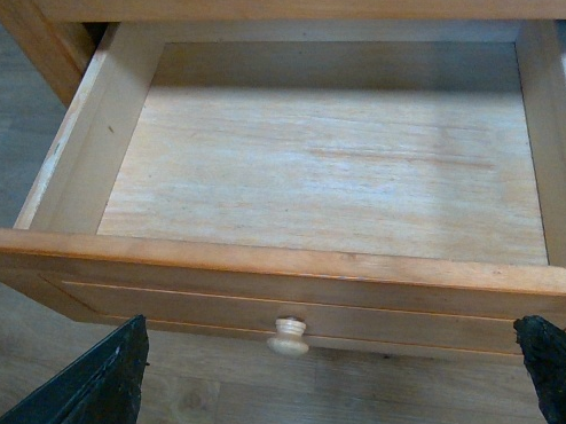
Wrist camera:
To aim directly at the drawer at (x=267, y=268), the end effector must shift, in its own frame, down.
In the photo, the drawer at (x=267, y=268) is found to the left of the gripper.
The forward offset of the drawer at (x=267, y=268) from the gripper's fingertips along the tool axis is 10 cm.
